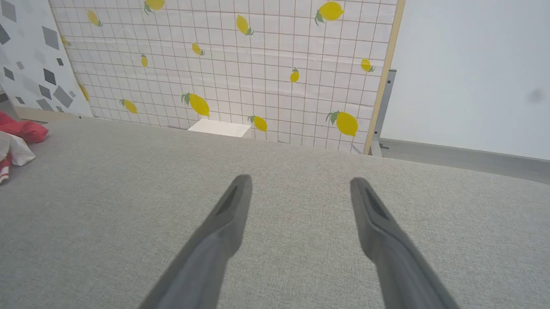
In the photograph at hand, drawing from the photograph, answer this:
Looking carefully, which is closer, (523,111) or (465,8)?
(465,8)

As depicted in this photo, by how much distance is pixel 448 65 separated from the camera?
34.56 inches

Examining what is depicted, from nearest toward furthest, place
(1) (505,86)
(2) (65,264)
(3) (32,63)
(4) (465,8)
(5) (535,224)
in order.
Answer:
(2) (65,264), (5) (535,224), (4) (465,8), (1) (505,86), (3) (32,63)

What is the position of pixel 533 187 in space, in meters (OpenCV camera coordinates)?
(0.425, 0.054, 0.372)

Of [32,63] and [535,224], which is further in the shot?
[32,63]

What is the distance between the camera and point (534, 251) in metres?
0.26

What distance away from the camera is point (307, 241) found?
0.27 m

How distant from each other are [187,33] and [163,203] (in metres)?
0.78

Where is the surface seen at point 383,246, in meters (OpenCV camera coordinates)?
(0.033, 0.027, 0.072)

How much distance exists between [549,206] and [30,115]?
202.0 cm

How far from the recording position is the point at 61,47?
1.07 metres

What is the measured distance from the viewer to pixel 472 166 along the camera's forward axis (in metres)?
1.03

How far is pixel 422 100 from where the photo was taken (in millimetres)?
964

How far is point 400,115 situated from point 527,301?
2.991ft

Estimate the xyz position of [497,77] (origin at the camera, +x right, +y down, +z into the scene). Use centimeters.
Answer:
(81.5, -28.3, 85.0)

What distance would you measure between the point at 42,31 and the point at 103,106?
36.2cm

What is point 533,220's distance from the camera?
0.30 meters

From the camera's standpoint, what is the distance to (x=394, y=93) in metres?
0.98

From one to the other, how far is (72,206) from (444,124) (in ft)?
3.86

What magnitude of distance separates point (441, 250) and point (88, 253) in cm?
36.7

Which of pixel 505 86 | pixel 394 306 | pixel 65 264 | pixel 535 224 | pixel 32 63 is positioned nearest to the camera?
pixel 394 306

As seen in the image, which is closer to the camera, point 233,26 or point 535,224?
point 535,224

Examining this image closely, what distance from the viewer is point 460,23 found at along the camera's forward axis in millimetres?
806
